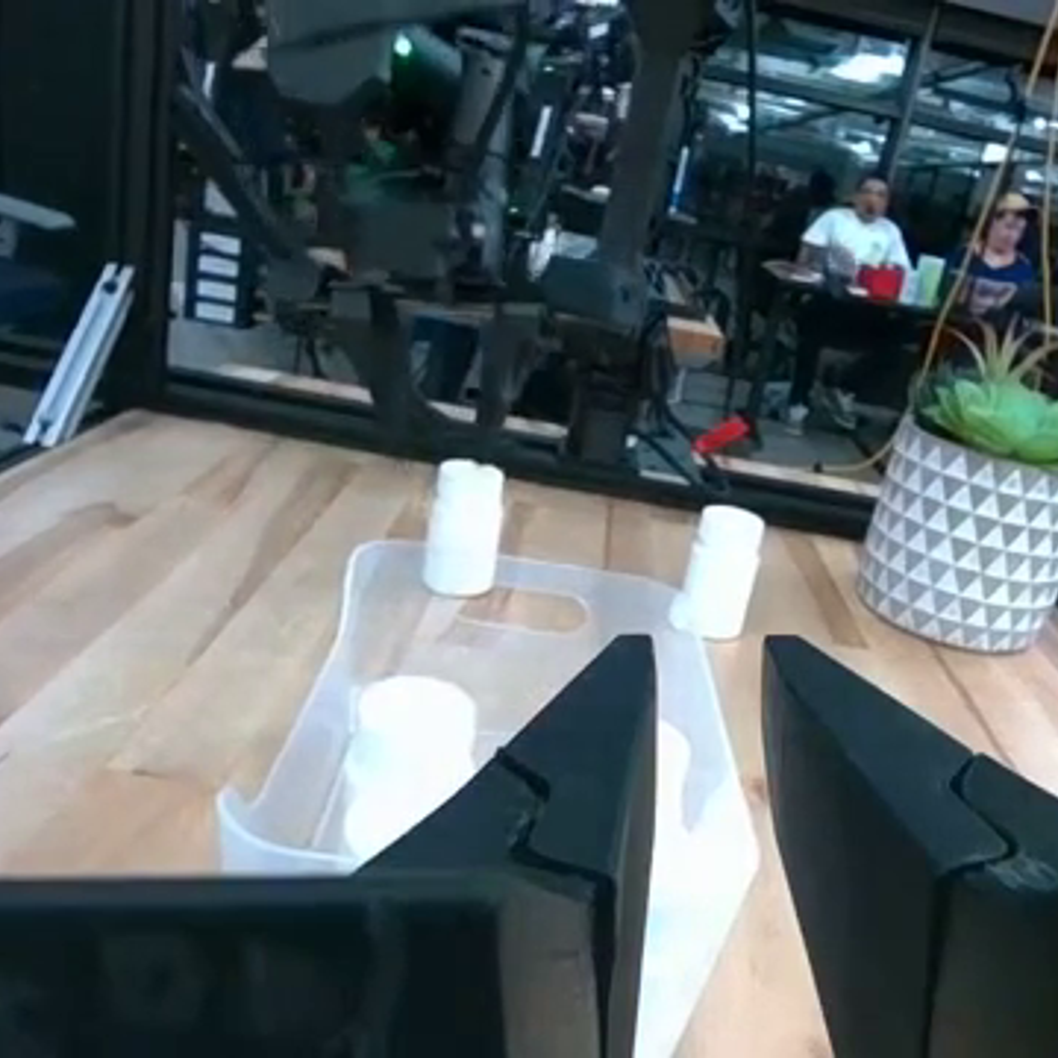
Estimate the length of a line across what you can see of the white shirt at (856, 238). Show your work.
Physical size: about 34.0 cm
Opposite edges: (807, 246), (900, 232)
Size in pixels = sqrt((900 - 807)^2 + (246 - 232)^2) = 94 px
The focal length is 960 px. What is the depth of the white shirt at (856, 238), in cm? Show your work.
Depth = focal length * physical size / size in pixels = 960 * 34.0 / 94 = 347.2 cm
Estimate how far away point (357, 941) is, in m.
0.034
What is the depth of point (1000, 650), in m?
0.616
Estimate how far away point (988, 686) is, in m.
0.570
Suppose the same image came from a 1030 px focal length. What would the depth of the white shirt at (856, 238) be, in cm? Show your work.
Depth = focal length * physical size / size in pixels = 1030 * 34.0 / 94 = 372.6 cm
